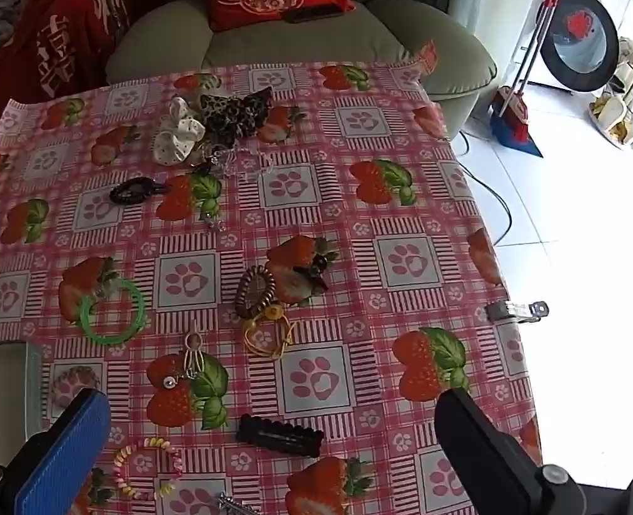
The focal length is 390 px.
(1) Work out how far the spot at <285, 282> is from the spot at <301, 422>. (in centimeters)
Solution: Approximately 15.1 cm.
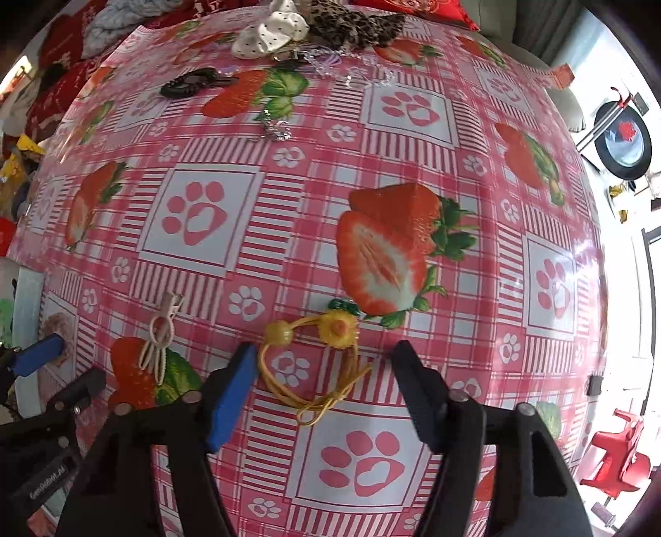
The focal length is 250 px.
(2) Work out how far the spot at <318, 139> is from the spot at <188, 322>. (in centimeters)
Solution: Approximately 13.9 cm.
